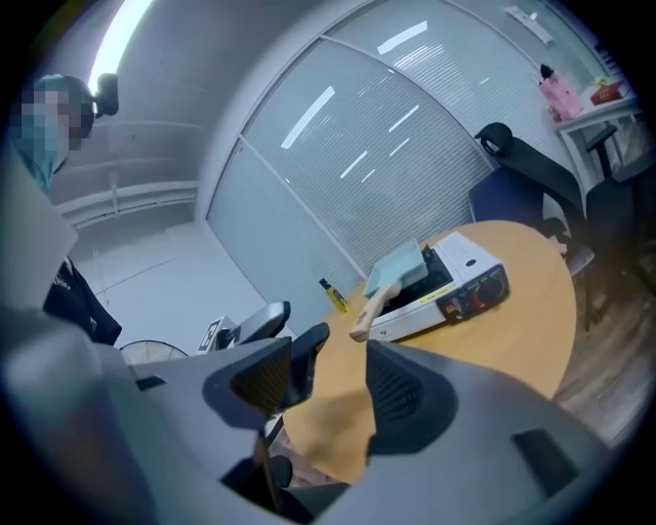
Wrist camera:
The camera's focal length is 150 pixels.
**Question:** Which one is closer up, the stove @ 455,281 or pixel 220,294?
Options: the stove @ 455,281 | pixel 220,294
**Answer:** the stove @ 455,281

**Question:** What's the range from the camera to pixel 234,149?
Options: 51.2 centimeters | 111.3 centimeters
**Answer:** 111.3 centimeters

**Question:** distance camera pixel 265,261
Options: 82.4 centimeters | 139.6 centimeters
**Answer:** 139.6 centimeters

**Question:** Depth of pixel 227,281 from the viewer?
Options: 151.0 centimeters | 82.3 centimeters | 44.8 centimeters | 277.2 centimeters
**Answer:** 151.0 centimeters

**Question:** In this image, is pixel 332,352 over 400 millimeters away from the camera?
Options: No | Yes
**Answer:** Yes

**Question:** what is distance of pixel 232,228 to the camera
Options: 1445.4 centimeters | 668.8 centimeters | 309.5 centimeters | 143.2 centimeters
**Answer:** 143.2 centimeters

